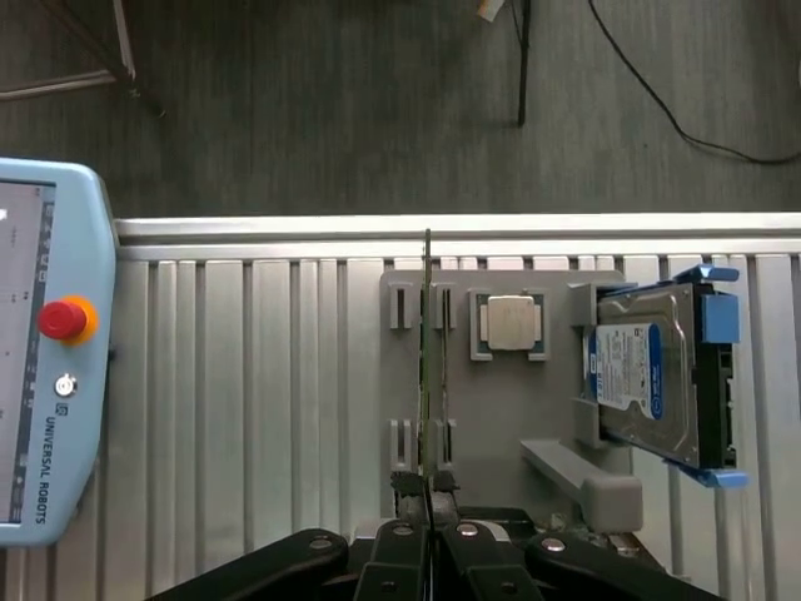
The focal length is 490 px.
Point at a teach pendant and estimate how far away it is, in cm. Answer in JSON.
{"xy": [44, 376], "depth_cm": 37.5}
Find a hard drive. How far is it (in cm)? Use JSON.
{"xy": [652, 376], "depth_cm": 30.4}
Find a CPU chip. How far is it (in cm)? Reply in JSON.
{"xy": [507, 324], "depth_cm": 39.8}
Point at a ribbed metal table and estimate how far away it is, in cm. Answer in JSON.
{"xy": [250, 376], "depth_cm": 41.1}
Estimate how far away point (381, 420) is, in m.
0.406
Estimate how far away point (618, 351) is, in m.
0.345
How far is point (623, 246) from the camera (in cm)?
42.8
